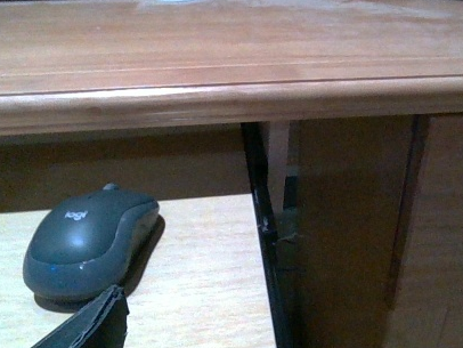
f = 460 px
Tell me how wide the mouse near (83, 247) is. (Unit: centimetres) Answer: 5.2cm or so.
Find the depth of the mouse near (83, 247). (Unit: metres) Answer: Roughly 0.223m.
